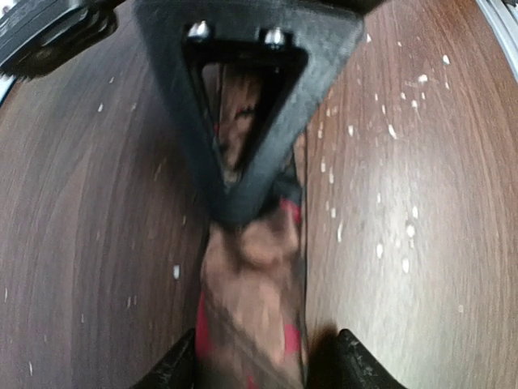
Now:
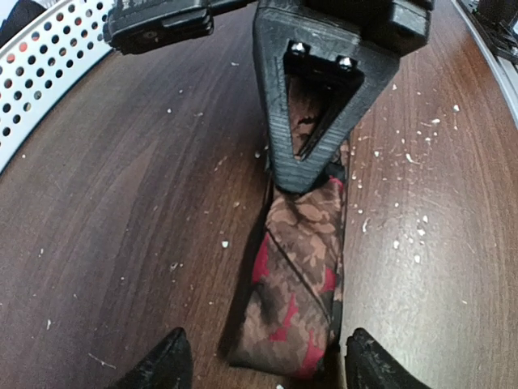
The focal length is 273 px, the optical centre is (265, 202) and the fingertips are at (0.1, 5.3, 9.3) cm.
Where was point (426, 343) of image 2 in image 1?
[416, 360]
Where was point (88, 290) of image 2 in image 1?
[55, 333]
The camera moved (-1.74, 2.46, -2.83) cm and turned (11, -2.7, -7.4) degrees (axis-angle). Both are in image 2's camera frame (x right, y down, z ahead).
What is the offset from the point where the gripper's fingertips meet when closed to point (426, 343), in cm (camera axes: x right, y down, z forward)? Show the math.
Same point in image 1: (416, 360)
Lens distortion: too large to triangulate
Estimated depth: about 10.0 cm
Right of the camera: about 7.4 cm
Down from the camera: about 6.5 cm
Offset = (right, down, depth) - fingertips = (7.4, 6.5, 10.0) - (0.1, 5.3, 9.3) = (7.3, 1.2, 0.7) cm
Between the fingers? no
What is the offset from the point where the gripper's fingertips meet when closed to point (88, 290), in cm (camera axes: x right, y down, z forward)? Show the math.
Same point in image 1: (55, 333)
Lens distortion: too large to triangulate
Estimated depth: about 12.1 cm
Right of the camera: about -9.6 cm
Down from the camera: about 4.7 cm
Offset = (right, down, depth) - fingertips = (-9.6, 4.7, 12.1) - (0.1, 5.3, 9.3) = (-9.7, -0.6, 2.8) cm
Between the fingers? no
